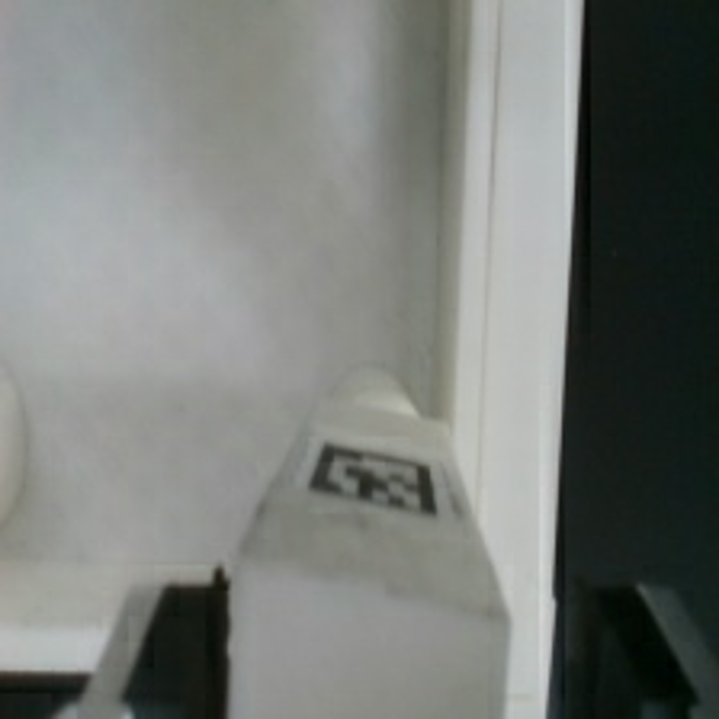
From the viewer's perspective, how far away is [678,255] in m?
0.161

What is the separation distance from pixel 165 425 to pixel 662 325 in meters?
0.155

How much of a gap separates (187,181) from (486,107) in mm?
83

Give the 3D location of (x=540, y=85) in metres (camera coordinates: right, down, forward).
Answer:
(0.043, -0.037, 0.125)

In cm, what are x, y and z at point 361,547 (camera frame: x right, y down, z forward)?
(0.0, 1.4, 6.7)

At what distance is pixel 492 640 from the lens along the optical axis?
6.3cm

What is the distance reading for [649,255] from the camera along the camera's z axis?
0.525 feet

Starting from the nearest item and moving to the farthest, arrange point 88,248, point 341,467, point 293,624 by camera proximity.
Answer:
point 293,624 → point 341,467 → point 88,248

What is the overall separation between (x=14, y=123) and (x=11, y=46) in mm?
12

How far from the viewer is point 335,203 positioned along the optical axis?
0.149 meters

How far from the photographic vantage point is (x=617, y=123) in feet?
0.511

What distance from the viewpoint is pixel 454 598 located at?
6.3 centimetres

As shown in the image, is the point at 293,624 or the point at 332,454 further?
the point at 332,454

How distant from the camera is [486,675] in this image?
0.063 meters

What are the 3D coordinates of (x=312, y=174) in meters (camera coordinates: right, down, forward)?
(-0.015, -0.029, 0.148)

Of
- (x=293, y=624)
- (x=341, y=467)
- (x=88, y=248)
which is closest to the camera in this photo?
(x=293, y=624)

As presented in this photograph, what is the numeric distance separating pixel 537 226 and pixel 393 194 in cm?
4.2

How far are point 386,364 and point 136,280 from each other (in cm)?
7.4

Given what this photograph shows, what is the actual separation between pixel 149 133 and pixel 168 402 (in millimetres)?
43

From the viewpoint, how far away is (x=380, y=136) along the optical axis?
149mm

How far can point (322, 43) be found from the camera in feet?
0.478

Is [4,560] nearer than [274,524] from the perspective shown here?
No

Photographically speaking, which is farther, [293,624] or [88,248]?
[88,248]
